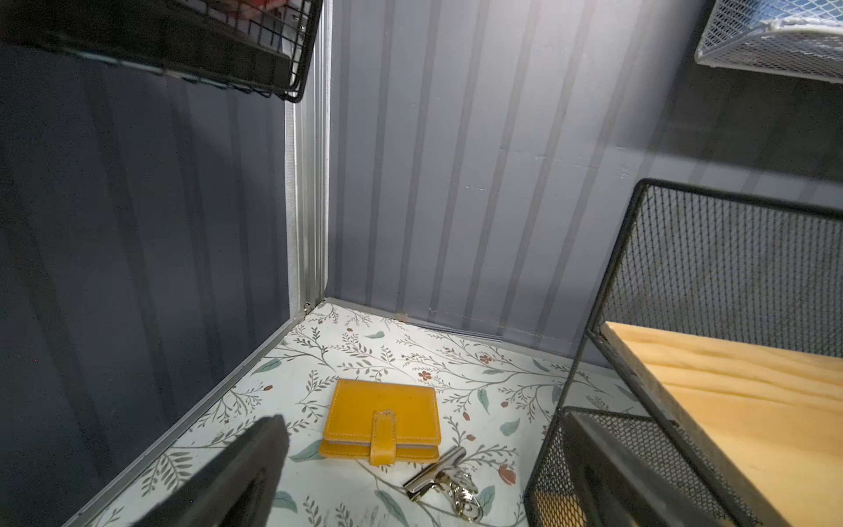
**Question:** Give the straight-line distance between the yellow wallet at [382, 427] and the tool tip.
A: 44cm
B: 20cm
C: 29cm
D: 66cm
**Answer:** B: 20cm

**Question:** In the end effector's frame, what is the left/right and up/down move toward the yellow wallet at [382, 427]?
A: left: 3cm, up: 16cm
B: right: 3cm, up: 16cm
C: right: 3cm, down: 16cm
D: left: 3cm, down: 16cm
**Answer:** D: left: 3cm, down: 16cm

